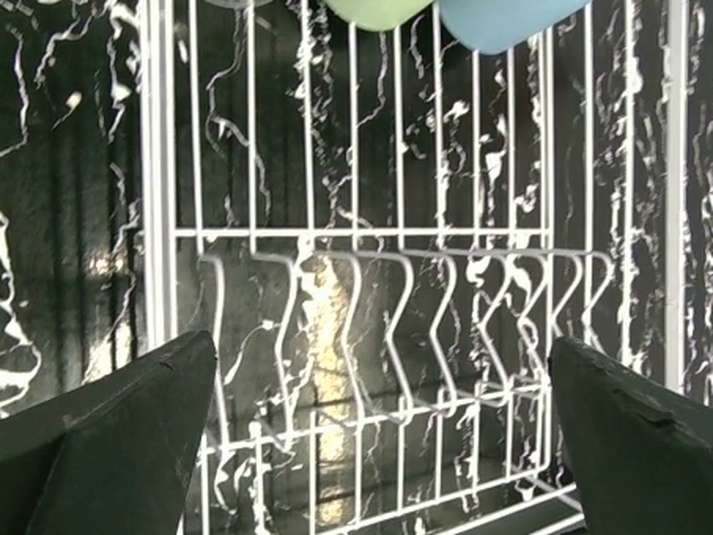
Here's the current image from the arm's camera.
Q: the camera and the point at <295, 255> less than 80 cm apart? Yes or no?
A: yes
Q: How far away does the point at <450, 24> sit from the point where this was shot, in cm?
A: 37.1
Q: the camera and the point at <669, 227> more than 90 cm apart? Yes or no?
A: no
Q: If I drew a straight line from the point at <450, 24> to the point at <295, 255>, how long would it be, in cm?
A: 17.0
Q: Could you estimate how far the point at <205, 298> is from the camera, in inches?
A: 12.9
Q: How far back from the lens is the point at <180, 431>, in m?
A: 0.123
